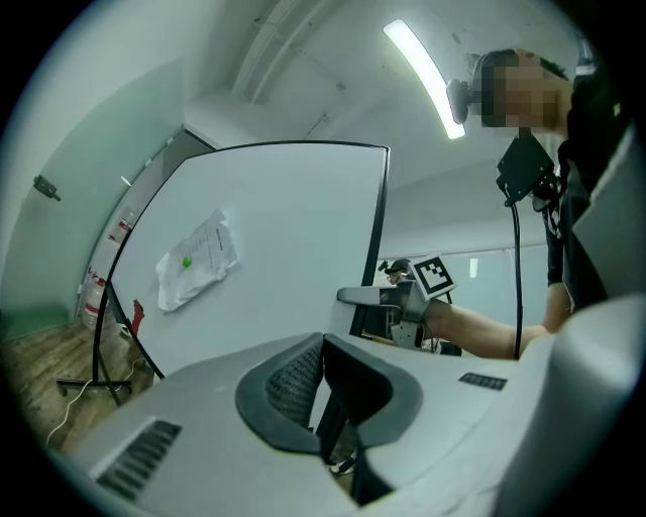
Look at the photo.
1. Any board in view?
yes
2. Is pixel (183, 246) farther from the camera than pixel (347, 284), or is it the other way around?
pixel (183, 246)
